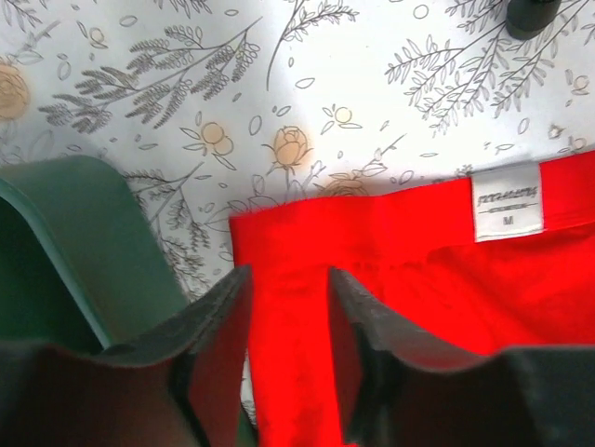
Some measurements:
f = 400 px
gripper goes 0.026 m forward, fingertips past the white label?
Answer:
no
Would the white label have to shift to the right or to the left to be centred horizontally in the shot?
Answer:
left
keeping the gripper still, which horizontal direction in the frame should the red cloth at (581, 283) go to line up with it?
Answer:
left
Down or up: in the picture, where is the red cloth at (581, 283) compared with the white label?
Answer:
down
